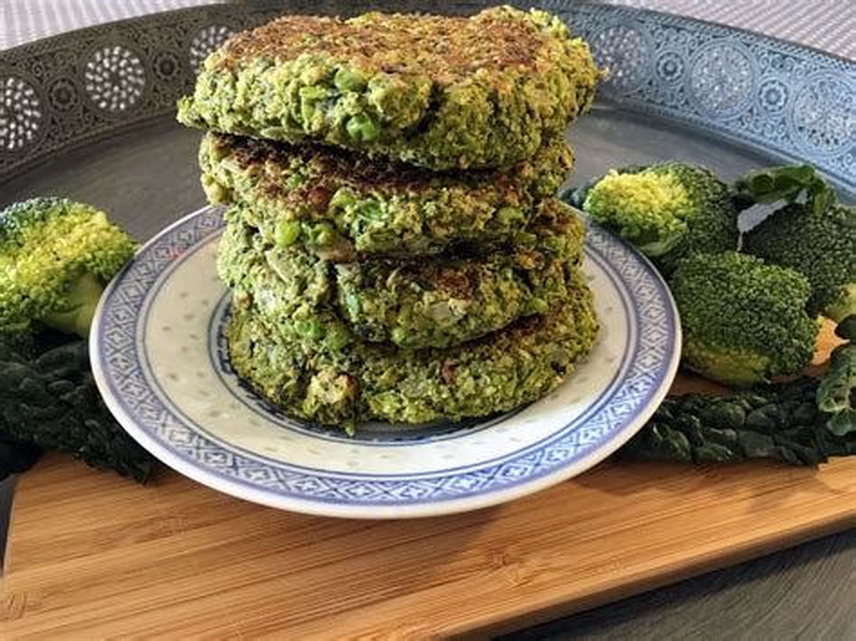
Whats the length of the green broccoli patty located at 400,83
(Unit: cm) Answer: 10.4
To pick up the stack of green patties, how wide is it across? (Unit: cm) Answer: 10.7
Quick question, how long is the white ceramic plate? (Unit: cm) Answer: 15.0
